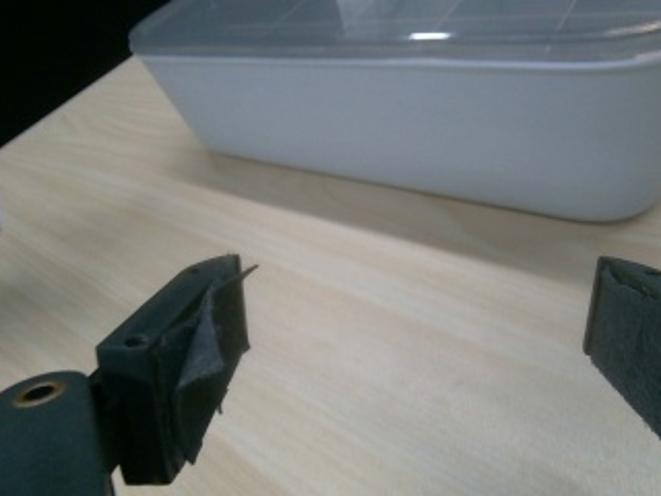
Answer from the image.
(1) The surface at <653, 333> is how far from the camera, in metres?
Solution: Approximately 0.073 m.
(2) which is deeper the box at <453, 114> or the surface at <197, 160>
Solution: The farther one is the surface at <197, 160>.
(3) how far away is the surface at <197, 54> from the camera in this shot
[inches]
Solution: The camera is 9.6 in from the surface at <197, 54>.
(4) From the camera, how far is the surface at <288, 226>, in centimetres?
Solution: About 25.4 cm.
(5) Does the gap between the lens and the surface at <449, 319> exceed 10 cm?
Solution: yes
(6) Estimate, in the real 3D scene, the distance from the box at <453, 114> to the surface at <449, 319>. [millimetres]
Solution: They're about 86 mm apart.
